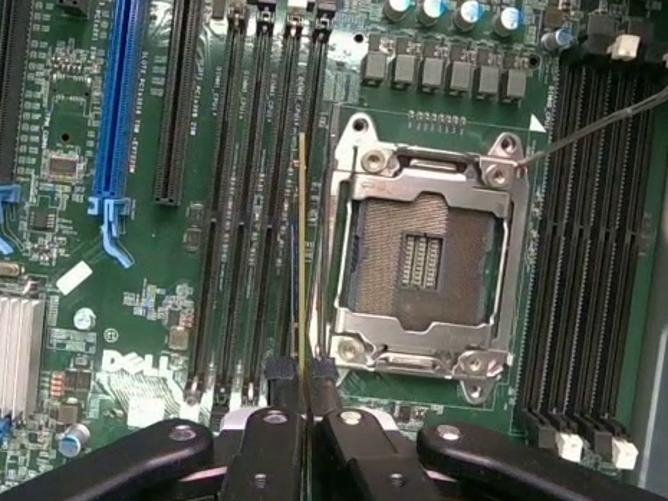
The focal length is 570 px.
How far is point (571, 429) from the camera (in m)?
0.202
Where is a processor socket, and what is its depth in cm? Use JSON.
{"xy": [425, 223], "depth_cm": 20.9}
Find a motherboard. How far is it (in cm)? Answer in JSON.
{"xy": [180, 122], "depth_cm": 19.9}
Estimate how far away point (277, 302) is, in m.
0.209
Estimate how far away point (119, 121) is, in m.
0.198
